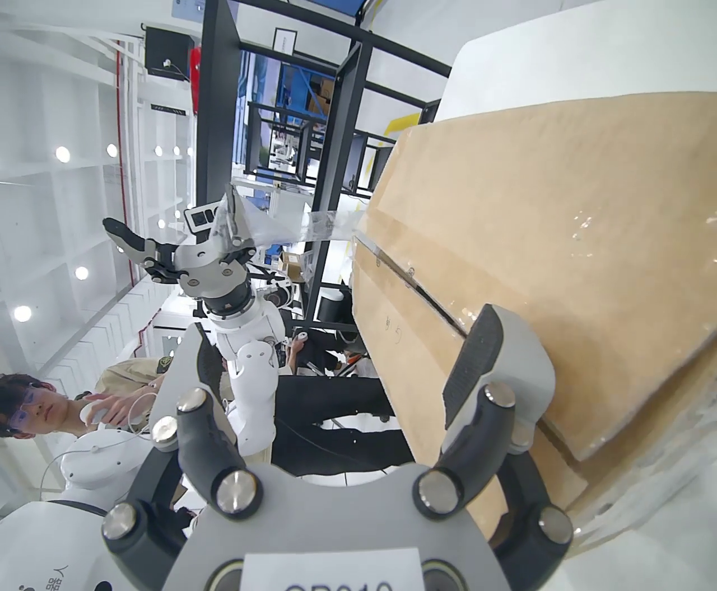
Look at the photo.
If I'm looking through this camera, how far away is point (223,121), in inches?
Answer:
27.6 in
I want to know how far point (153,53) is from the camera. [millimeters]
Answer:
2364 mm
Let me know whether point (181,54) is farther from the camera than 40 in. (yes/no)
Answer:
yes
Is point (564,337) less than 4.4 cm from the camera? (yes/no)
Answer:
no
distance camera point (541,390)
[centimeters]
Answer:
7.1 cm
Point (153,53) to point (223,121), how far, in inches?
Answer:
114.6 in
